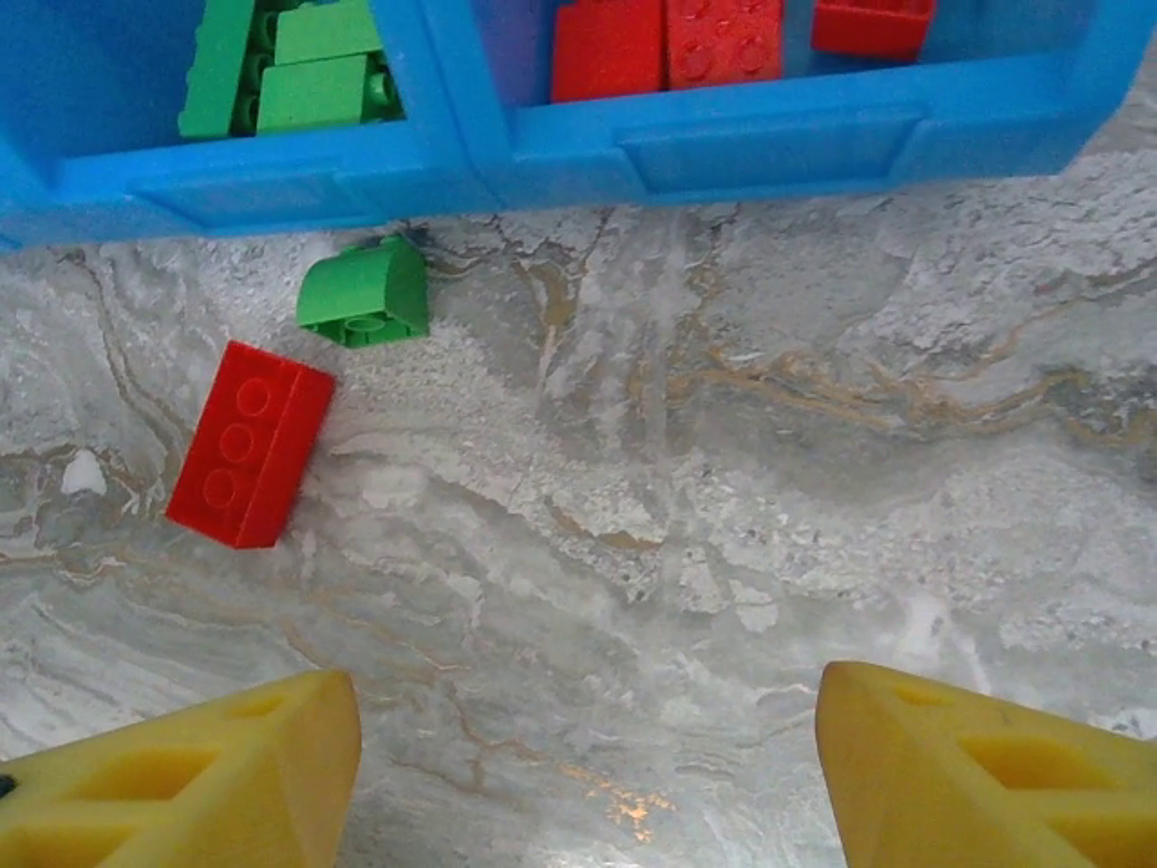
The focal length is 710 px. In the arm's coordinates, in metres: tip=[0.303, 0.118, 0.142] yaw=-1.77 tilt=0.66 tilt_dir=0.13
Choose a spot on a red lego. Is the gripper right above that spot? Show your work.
Red lego: at (248, 443)
Going straight down, the gripper lands at: (690, 621)
Gap right in the picture ≈ -0.142 m
Gap up in the picture ≈ 0.059 m
Picture right, in the arm's axes = (cos(yaw), sin(yaw)) = (cos(-1.77), sin(-1.77)) = (-0.198, -0.980)
Picture up, in the arm's axes = (-sin(yaw), cos(yaw)) = (0.980, -0.198)
Move = gap right × picture right + gap up × picture up = -0.142 × (-0.198, -0.980) + 0.059 × (0.980, -0.198) = (0.086, 0.127) m
Goal = tip + move = (0.303, 0.118) + (0.086, 0.127) = (0.389, 0.245) m
Distance to move = √(0.086² + 0.127²) = 0.153 m
Lined up (within 0.02 m)? 0.153 ≥ 0.02, so no
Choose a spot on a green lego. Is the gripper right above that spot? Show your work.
Green lego: at (367, 290)
Going straight down, the gripper lands at: (690, 621)
Gap right in the picture ≈ -0.091 m
Gap up in the picture ≈ 0.103 m
Picture right, in the arm's axes = (cos(yaw), sin(yaw)) = (cos(-1.77), sin(-1.77)) = (-0.198, -0.980)
Picture up, in the arm's axes = (-sin(yaw), cos(yaw)) = (0.980, -0.198)
Move = gap right × picture right + gap up × picture up = -0.091 × (-0.198, -0.980) + 0.103 × (0.980, -0.198) = (0.119, 0.069) m
Goal = tip + move = (0.303, 0.118) + (0.119, 0.069) = (0.422, 0.187) m
Distance to move = √(0.119² + 0.069²) = 0.138 m
Lined up (within 0.02 m)? 0.138 ≥ 0.02, so no
